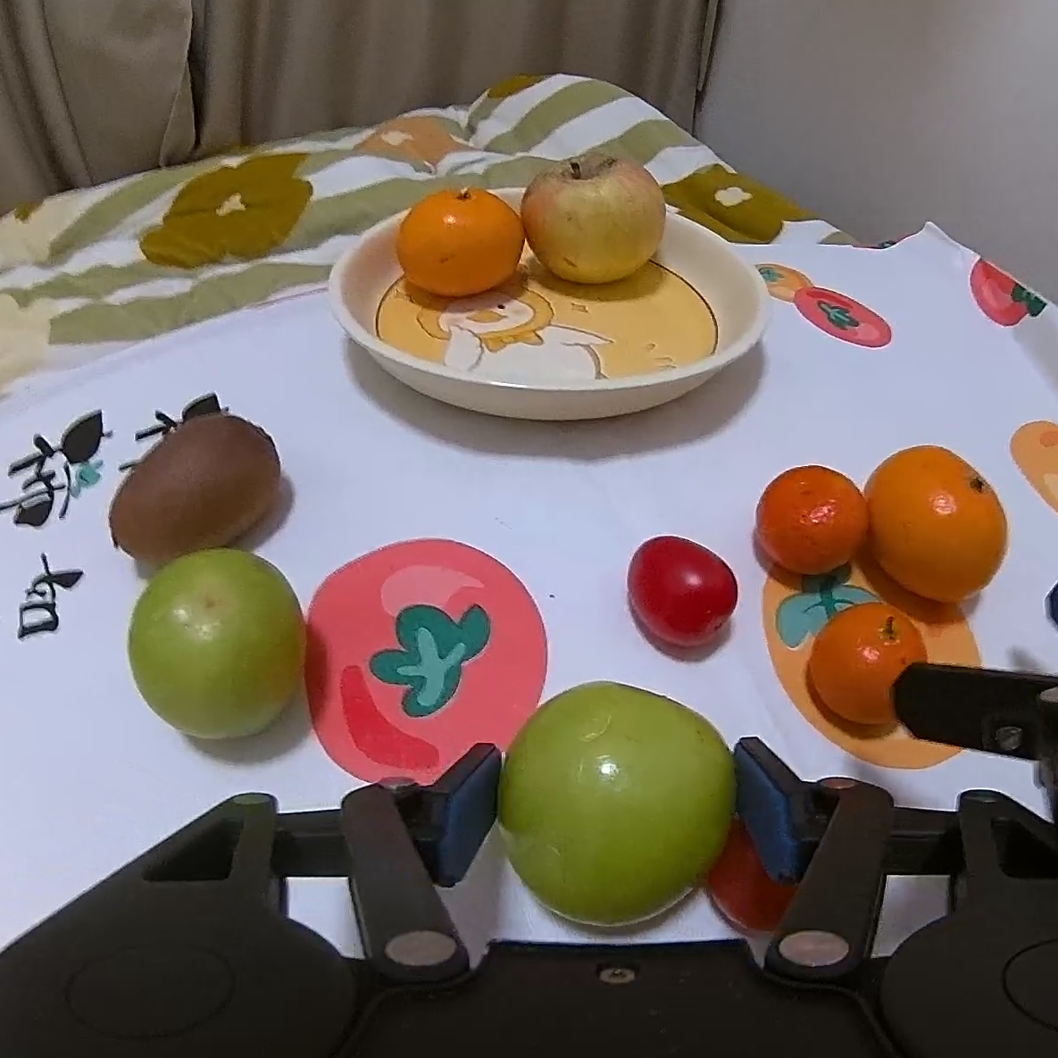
The camera is staying still. Which way should the fruit-print cloth at [103, 266] move so it's centred from side to side in the photo? Format: JSON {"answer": "right"}
where is the cream plate at [539, 346] relative to the fruit-print cloth at [103, 266] in camera left/right, up/down, forward/back terms? Give it in inches. Count right and down and forward as positive. Format: JSON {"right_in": 25.4, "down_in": 13.2, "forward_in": -12.5}
Can you tell me if the apple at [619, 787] is right or left of the fruit-print cloth at [103, 266] in this shot? Format: JSON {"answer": "right"}
would the apple travel farther from the camera or closer to it on its way to the cream plate at [539, 346]? Format: JSON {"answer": "farther"}
Looking at the frame, which way is the apple from the fruit-print cloth at [103, 266], up or down? Format: JSON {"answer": "down"}
Is the apple too wide to fit in a gripper that opens to 0.77 inches? Format: JSON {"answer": true}
